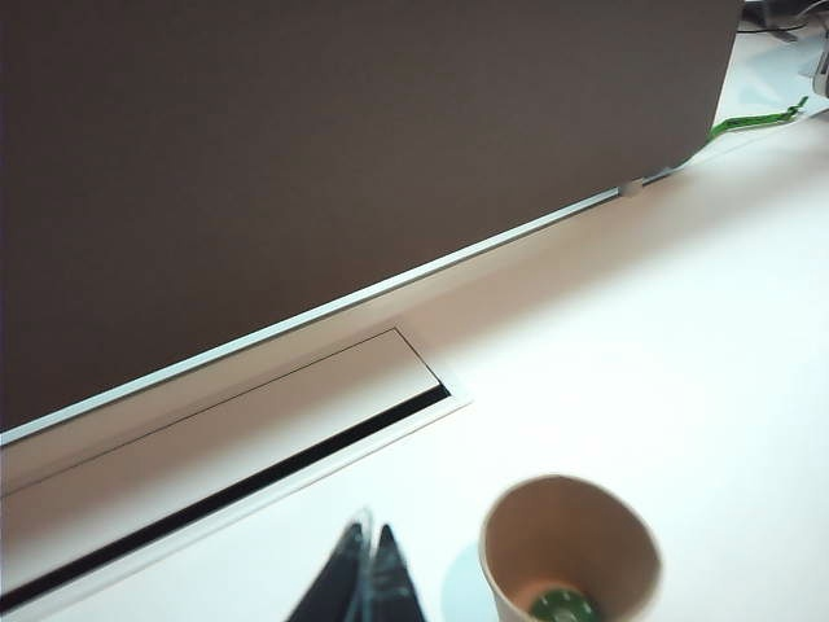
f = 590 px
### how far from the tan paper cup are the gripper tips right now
Something like 22.3 cm.

